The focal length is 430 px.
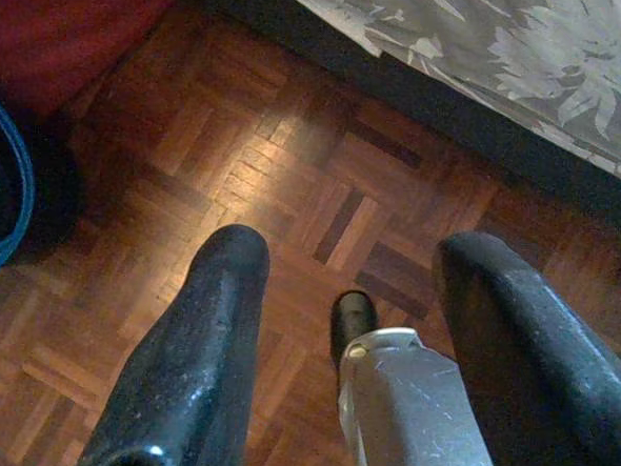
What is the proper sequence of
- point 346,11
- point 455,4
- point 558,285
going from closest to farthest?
point 455,4
point 346,11
point 558,285

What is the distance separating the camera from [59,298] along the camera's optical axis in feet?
2.245

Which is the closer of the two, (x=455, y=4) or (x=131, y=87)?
(x=455, y=4)

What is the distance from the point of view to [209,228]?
2.194ft

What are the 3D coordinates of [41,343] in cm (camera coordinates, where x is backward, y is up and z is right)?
(-68.5, -17.6, -42.8)

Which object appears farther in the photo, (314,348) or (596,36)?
(314,348)

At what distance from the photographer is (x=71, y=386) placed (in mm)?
682

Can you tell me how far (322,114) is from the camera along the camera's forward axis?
65.8 cm

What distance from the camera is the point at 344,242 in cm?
65.9

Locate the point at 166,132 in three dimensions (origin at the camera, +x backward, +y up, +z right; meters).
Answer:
(-0.675, 0.160, -0.228)

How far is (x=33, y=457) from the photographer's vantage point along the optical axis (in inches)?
26.97

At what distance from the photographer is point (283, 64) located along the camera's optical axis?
2.170 ft

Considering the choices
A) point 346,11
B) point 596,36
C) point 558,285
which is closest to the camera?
point 596,36

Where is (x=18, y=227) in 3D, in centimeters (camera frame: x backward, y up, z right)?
(-50.1, 0.6, -34.1)

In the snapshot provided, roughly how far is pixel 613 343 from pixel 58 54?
0.903 metres

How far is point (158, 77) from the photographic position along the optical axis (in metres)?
0.675

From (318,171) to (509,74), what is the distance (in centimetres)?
32.3

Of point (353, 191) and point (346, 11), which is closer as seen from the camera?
point (346, 11)

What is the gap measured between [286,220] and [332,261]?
0.312 ft

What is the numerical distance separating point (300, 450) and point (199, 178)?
1.481 feet

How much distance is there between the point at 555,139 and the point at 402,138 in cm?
24.2

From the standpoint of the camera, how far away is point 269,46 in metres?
0.664

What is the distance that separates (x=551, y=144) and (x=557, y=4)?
21.1cm
